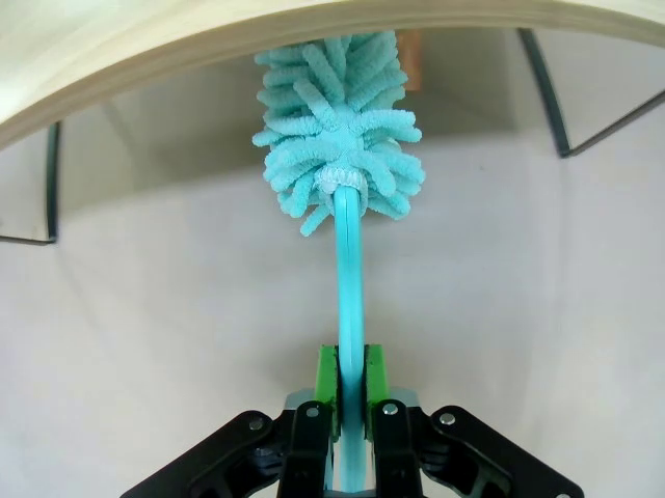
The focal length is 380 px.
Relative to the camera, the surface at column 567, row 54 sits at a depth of 22.0 centimetres.
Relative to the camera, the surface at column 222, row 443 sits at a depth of 9.0 centimetres.
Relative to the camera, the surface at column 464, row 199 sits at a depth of 22.6 centimetres.
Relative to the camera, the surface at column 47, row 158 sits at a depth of 25.3 centimetres.
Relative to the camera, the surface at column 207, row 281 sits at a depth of 23.8 centimetres.
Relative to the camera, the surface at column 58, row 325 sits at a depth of 24.7 centimetres.
